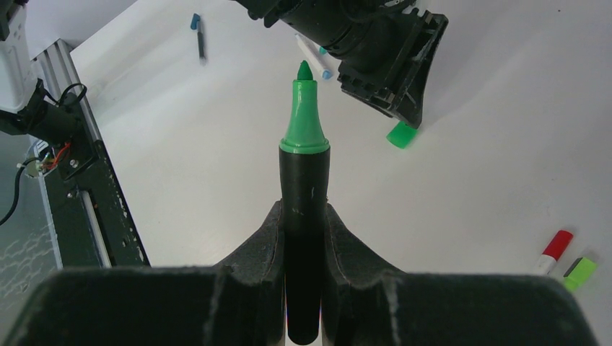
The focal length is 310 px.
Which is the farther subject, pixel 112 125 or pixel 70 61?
pixel 70 61

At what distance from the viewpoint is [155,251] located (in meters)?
0.42

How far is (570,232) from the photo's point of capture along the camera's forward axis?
0.30 meters

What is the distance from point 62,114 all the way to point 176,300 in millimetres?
660

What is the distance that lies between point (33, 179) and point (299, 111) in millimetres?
668

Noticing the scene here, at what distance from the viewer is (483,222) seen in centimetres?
32.4

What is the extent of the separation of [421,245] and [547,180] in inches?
5.78

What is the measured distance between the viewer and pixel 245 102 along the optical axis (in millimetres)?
480

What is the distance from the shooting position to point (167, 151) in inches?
19.22

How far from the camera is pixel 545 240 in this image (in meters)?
0.30

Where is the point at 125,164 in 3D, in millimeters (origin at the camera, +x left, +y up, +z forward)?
(299, 14, 504)

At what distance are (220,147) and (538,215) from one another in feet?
1.32

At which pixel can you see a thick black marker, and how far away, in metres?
(303, 174), 0.095 metres

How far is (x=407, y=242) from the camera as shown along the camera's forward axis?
0.34 m

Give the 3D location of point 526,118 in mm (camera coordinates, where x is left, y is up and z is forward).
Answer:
(-248, 62, 351)

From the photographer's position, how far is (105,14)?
28.39 inches

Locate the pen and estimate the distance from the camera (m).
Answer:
(556, 247), 0.291 m

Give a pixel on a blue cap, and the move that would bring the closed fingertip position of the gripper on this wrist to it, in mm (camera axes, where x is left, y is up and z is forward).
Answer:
(195, 21), offset (210, 303, 432)

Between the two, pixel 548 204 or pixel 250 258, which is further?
pixel 548 204
